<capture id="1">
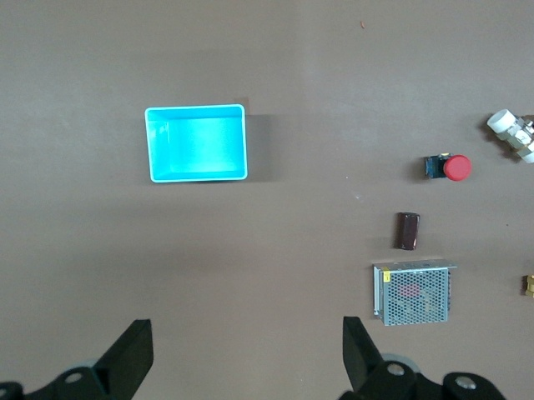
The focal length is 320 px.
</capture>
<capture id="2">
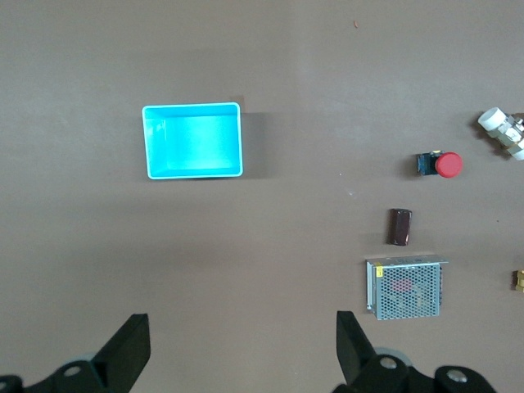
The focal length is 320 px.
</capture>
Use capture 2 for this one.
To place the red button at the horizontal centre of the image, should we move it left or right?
Left
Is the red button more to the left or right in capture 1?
Right
